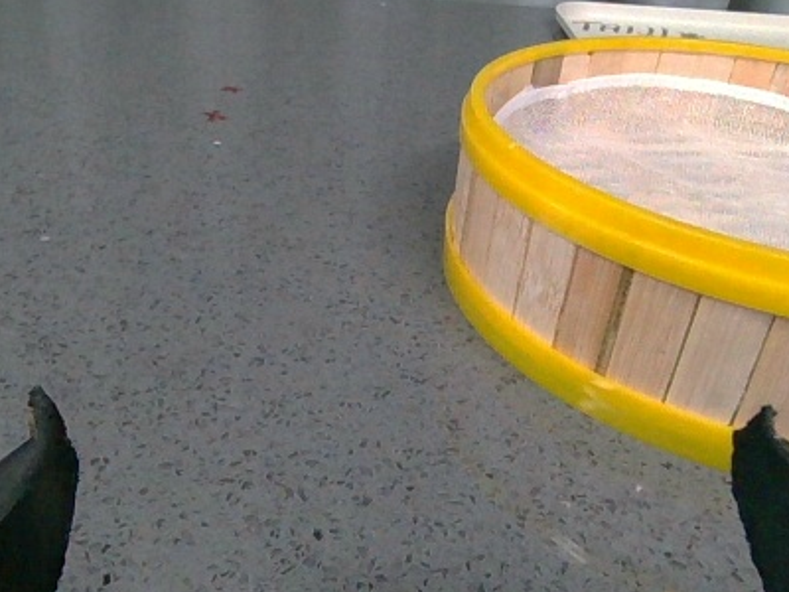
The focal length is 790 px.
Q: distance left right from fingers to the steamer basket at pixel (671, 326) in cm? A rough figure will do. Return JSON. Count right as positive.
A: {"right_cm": 8}
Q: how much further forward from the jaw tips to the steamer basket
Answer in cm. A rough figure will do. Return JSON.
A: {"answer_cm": 10}
